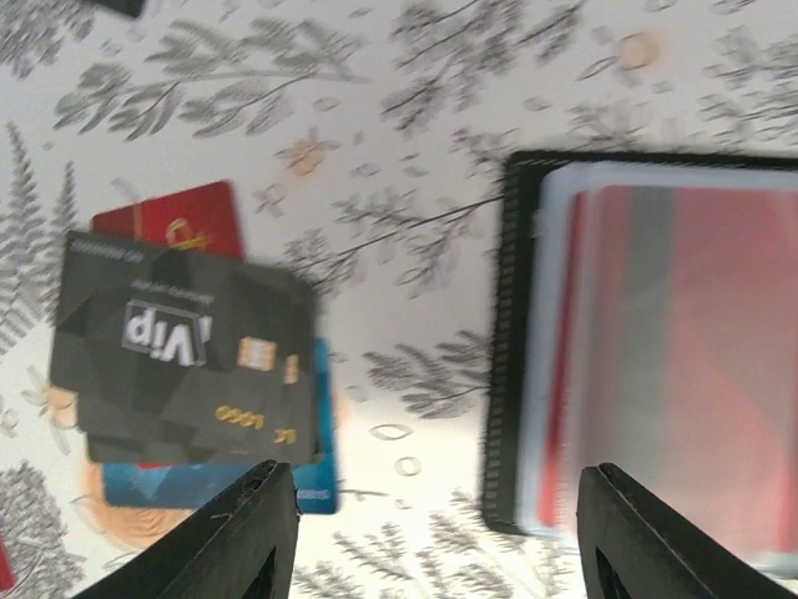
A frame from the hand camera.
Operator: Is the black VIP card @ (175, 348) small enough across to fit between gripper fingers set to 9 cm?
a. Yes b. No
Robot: a. Yes
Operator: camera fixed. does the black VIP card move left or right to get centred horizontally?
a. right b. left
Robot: a. right
